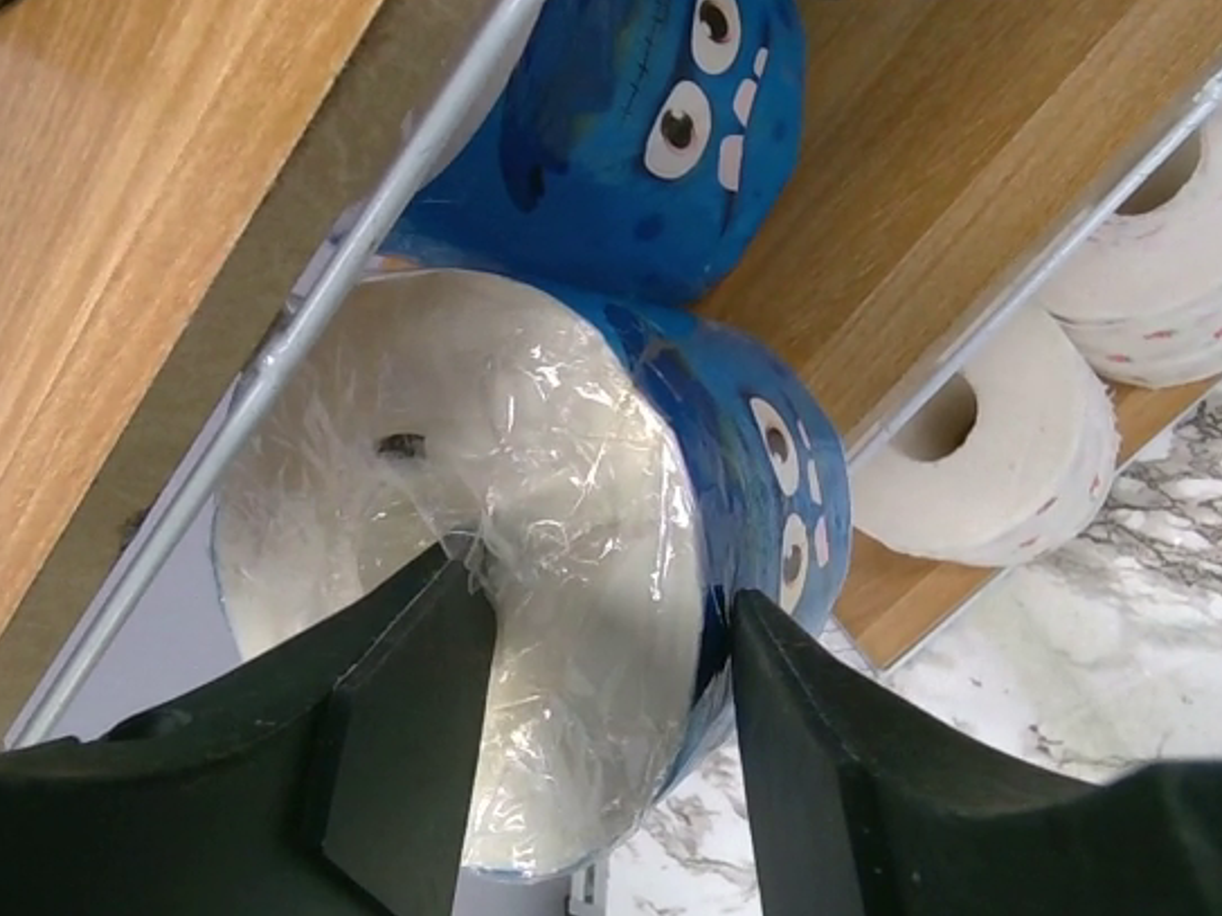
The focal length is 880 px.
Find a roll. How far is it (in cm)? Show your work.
Pixel: (1002, 467)
Edges: (914, 555), (1095, 377)
Span in pixels = sqrt((1095 - 914)^2 + (555 - 377)^2) = 254 px
Actual span ≈ 9.1 cm
Distance = focal length * actual span / span in pixels = 880 * 9.1 / 254 = 31.5 cm
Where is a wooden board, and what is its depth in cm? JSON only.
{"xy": [896, 599], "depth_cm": 45.3}
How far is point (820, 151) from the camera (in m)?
0.236
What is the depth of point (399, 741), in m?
0.097
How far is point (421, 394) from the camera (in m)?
0.135
